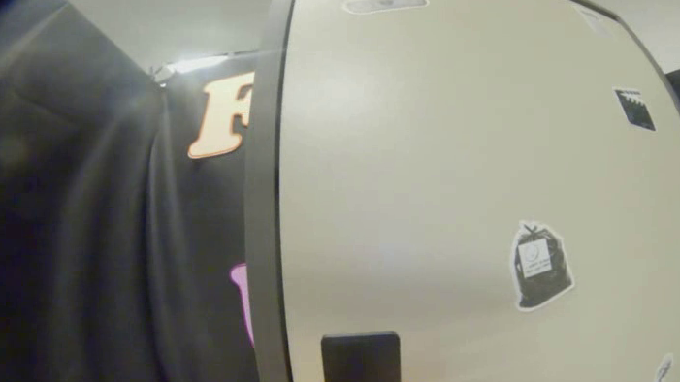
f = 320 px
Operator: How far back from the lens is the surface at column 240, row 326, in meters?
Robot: 0.649 m
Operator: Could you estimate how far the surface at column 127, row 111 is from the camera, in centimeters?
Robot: 73.7 cm
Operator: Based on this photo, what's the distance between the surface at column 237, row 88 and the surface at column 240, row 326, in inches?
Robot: 28.3 in
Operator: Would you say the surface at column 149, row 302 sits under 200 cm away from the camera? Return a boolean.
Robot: true
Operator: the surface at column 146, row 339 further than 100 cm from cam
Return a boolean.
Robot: false
